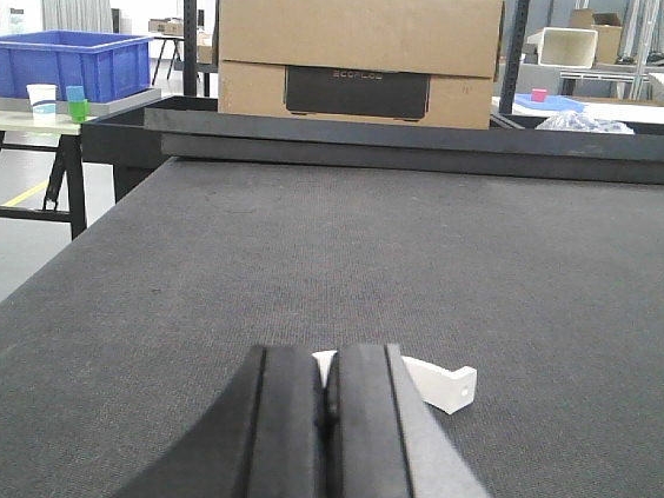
Q: What's the length of the vector from the big cardboard box @ (357, 57) to the white PVC pipe @ (439, 383)?
A: 67.3 centimeters or so.
Q: is the big cardboard box @ (357, 57) nearer to camera compared to point (418, 333)
Return a boolean.
A: false
Q: I'd like to know which is nearer the camera: the white PVC pipe @ (439, 383) or the blue bin @ (66, 60).
A: It's the white PVC pipe.
Q: How distant is the blue bin @ (66, 60) from point (410, 480)?
A: Looks like 152.7 centimeters.
